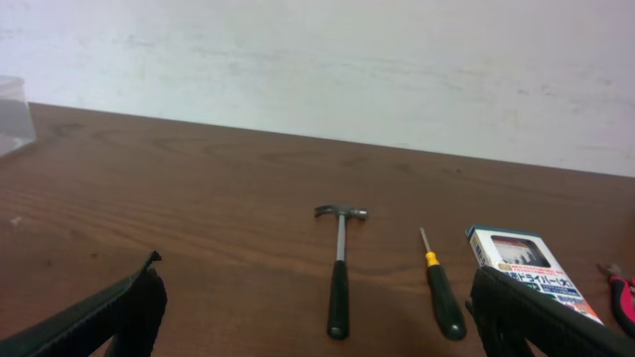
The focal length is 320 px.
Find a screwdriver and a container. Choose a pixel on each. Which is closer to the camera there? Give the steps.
Screwdriver: at (448, 313), depth ≈ 28.2 cm
Container: at (16, 123), depth ≈ 48.7 cm
Depths: 28.2 < 48.7
Answer: screwdriver
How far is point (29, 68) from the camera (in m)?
0.63
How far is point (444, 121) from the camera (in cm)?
57.1
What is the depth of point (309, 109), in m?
0.59
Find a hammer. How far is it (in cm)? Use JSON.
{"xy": [347, 212], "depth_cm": 41.0}
